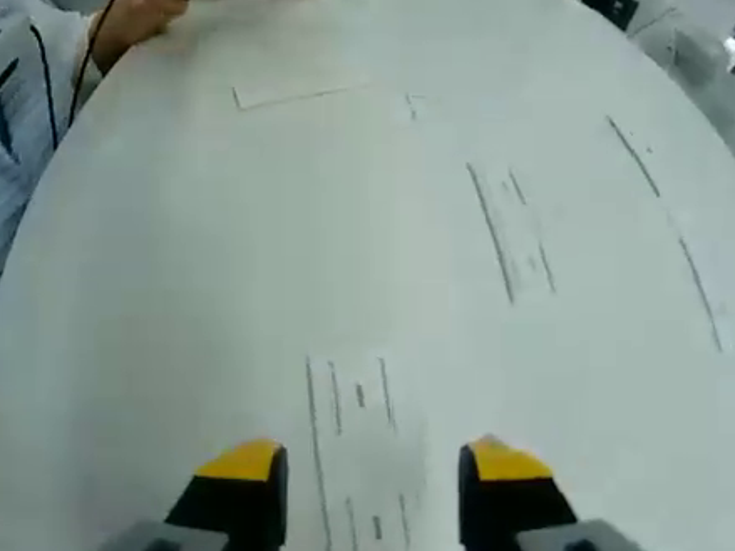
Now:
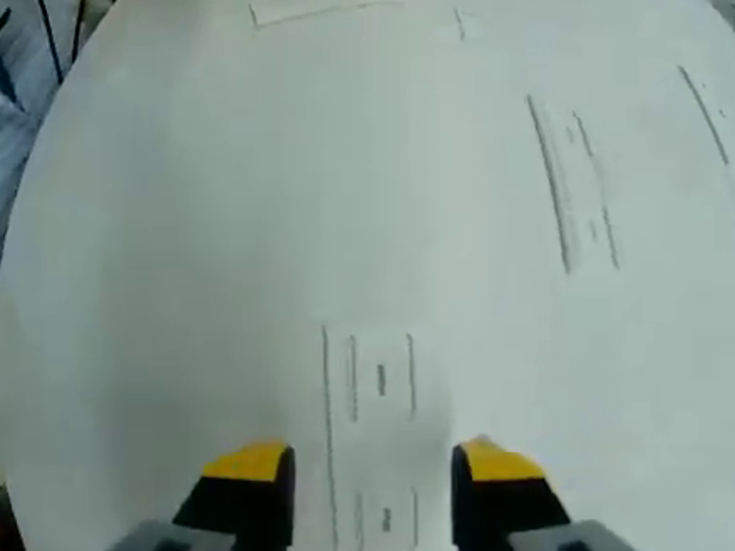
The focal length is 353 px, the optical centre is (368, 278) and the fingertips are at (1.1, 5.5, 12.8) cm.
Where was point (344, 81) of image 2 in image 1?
[315, 157]
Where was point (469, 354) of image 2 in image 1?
[435, 373]
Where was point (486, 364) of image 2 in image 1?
[451, 381]
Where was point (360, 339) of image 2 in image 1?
[337, 363]
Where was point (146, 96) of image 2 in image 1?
[140, 164]
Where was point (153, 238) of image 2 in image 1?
[146, 284]
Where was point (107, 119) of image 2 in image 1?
[103, 182]
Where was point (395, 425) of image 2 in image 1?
[377, 437]
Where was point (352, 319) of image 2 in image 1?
[330, 347]
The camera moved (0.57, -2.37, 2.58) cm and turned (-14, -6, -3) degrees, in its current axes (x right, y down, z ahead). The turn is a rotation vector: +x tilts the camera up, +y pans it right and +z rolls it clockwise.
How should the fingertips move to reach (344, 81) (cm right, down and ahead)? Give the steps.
In image 1: (315, 157)
Lens distortion: too large to triangulate
Depth by eye ≈ 16.2 cm
Right of the camera ≈ -1.3 cm
Down from the camera ≈ -10.2 cm
Offset = (right, down, depth) - fingertips = (-1.3, -10.2, 16.2) - (1.1, 5.5, 12.8) = (-2.4, -15.7, 3.4) cm
Would closing now pinch that exact spot? no
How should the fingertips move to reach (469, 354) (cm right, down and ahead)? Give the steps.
In image 1: (435, 373)
Lens distortion: small
Corrected for the turn = (435, 373) rotated by (14, 6, 3) degrees = (468, 290)
Parallax in y = 290 - 354 = -64 px
Pixels from centre = 290 - 278 = 12 px
Depth = (focal length * move down - pixels from centre * move ahead) / parallax = (353 * (-2.37) - 12 * 2.58) / (-64) = (-836.61 - 30.96) / (-64) = -867.57 / (-64) = 13.6 cm
Right of the camera ≈ 4.1 cm
Down from the camera ≈ 3.1 cm
Offset = (right, down, depth) - fingertips = (4.1, 3.1, 13.6) - (1.1, 5.5, 12.8) = (3.0, -2.4, 0.8) cm
Would closing now pinch that exact spot? no
